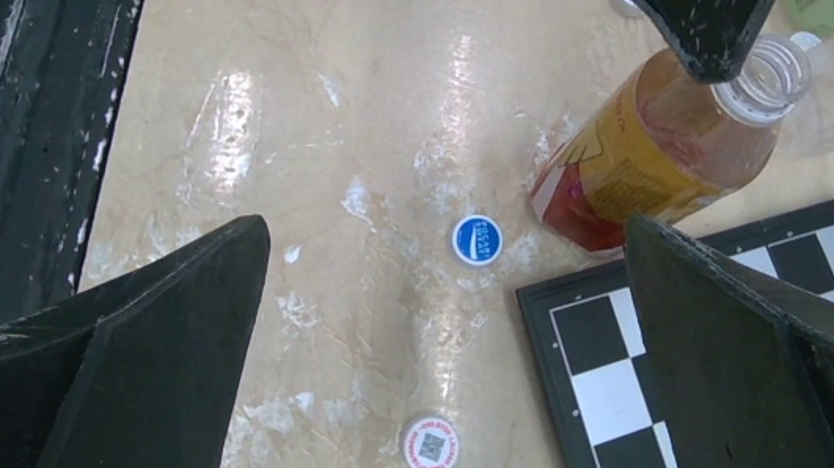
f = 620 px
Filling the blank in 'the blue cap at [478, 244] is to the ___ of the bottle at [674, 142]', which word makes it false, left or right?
Right.

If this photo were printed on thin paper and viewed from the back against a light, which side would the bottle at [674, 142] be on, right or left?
Left.

